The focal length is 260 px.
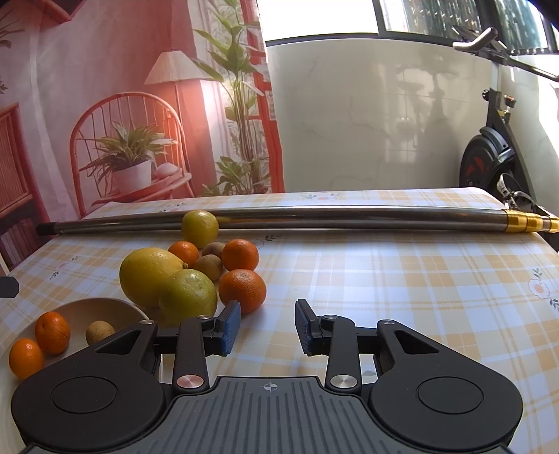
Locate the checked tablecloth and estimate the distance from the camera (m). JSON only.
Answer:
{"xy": [419, 279], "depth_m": 0.204}

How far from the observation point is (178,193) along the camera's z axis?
2.925 feet

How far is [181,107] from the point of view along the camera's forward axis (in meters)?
0.798

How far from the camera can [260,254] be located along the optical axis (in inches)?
11.26

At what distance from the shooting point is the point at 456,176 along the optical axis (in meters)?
1.140

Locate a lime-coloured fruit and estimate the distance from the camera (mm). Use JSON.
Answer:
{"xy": [200, 229], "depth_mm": 295}

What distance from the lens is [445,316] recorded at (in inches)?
6.37

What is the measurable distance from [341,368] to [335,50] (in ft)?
4.630

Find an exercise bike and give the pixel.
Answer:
[489,164]

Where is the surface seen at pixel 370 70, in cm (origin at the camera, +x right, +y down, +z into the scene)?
(51.5, -87.0, 101.7)

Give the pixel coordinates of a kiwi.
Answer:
(100, 332)

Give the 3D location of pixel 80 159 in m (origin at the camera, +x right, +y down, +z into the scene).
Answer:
(-0.563, -0.257, 0.606)

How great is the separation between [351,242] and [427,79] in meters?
1.300

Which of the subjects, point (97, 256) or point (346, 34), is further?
point (346, 34)

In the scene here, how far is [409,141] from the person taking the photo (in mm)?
1144

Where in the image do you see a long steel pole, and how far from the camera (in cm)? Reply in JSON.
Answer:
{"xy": [314, 218], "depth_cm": 30.1}

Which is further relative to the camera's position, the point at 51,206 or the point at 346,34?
the point at 346,34

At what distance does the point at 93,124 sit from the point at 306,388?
2.834ft

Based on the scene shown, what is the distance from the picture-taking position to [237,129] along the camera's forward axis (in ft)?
3.283

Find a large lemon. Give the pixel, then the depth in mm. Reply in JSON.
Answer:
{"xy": [150, 276], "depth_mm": 204}

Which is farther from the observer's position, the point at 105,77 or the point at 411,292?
the point at 105,77

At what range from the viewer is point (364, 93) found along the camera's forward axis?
1087 millimetres

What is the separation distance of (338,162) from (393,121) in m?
0.385
